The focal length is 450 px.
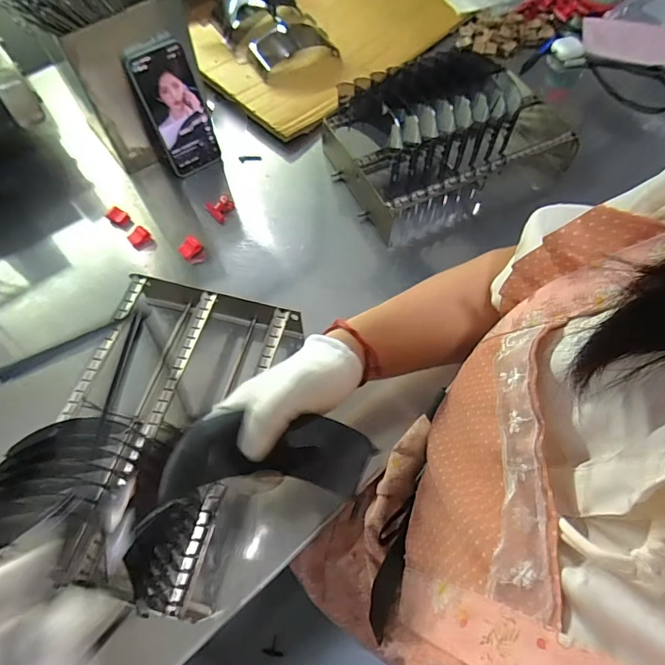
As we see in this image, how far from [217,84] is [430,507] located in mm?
711

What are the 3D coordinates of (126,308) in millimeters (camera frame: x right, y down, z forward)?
(-234, -27, 511)

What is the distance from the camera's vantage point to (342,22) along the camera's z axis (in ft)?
2.680

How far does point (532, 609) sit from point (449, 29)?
37.90 inches

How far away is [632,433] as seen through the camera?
217 millimetres

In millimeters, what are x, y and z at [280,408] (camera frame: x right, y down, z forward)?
(-32, 47, 279)

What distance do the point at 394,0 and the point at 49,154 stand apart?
26.98 inches

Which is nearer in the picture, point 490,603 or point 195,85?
point 490,603

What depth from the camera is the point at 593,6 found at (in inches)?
34.72

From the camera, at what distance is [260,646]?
3.620 ft

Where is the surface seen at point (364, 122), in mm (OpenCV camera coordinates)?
(46, -301, 644)

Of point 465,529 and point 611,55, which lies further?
point 611,55

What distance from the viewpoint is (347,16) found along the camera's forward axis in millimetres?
823

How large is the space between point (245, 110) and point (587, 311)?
64.1 centimetres

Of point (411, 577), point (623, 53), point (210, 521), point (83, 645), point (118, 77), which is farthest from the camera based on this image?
point (623, 53)

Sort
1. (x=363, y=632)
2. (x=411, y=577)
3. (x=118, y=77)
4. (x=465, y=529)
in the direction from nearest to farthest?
(x=465, y=529), (x=411, y=577), (x=363, y=632), (x=118, y=77)

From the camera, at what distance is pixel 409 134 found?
0.630 m

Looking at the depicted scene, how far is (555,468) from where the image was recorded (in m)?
0.249

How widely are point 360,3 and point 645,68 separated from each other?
53.0cm

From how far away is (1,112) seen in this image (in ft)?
1.930

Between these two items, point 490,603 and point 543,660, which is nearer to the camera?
point 543,660

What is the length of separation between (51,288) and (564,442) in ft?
1.989

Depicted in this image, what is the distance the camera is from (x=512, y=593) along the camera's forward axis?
215 millimetres
